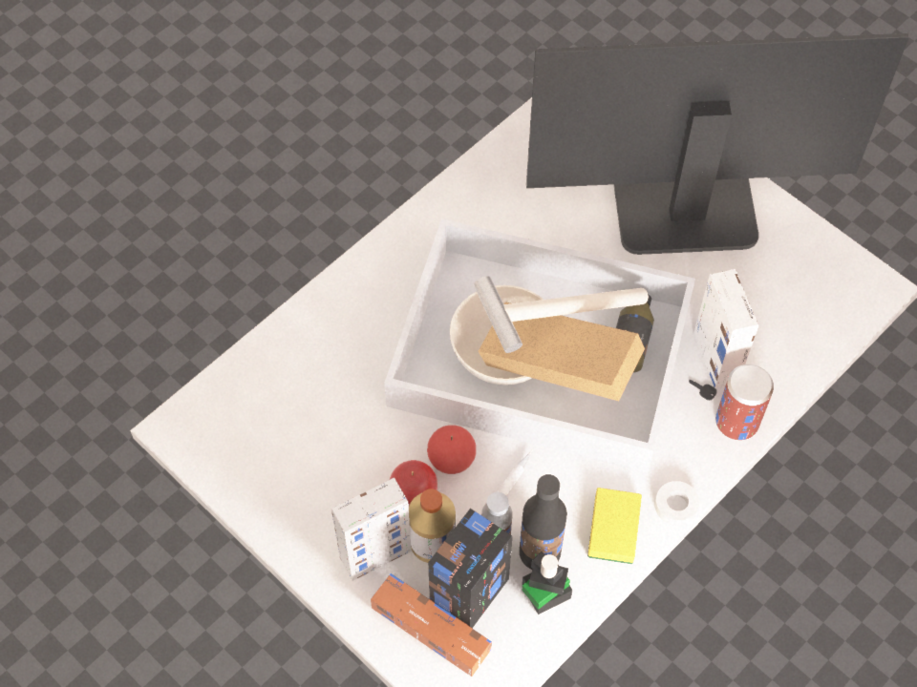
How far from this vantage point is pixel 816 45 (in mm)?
2128

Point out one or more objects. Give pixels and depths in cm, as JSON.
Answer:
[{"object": "marker", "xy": [514, 475], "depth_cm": 221.9}, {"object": "box", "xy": [470, 568], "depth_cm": 199.3}]

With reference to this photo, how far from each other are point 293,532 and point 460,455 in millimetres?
264

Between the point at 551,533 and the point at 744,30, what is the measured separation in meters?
2.110

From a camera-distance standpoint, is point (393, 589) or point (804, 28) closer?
point (393, 589)

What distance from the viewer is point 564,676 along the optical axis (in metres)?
2.979

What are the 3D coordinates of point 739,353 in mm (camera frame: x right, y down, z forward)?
(409, 15, 2224)

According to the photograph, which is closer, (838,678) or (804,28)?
(838,678)

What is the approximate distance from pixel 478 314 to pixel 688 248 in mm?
360

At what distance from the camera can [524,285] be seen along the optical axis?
2392mm

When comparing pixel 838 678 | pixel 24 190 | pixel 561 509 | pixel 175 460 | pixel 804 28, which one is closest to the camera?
pixel 561 509

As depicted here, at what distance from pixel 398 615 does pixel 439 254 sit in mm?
586

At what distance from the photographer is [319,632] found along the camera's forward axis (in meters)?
3.023

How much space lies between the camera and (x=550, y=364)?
2183 mm

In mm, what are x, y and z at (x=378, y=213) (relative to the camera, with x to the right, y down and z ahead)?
(-183, -300, 3517)

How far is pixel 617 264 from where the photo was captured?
232.7 centimetres

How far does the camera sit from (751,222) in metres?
2.443

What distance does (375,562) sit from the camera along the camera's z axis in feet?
7.025
